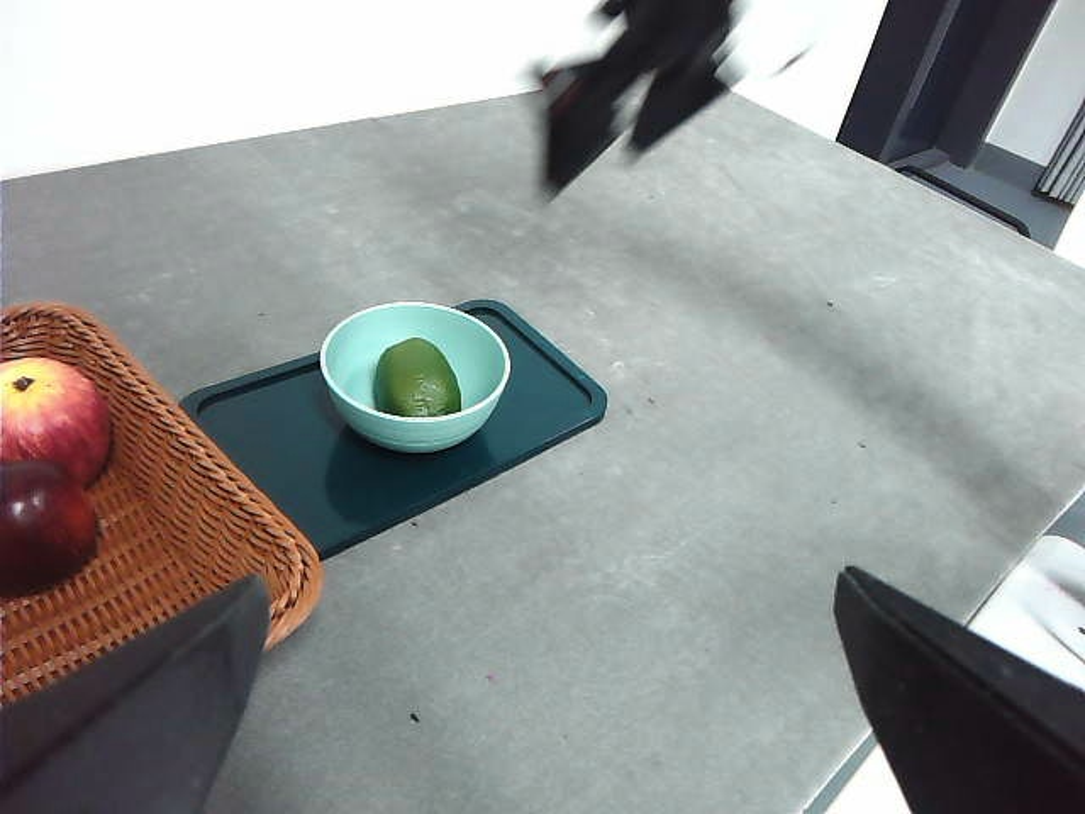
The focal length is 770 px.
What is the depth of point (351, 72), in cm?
84.7
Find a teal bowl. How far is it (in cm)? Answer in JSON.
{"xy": [477, 355], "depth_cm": 54.4}
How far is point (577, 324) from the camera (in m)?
0.66
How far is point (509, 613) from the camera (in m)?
0.44
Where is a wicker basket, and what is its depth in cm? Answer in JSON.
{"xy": [187, 524], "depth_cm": 42.0}
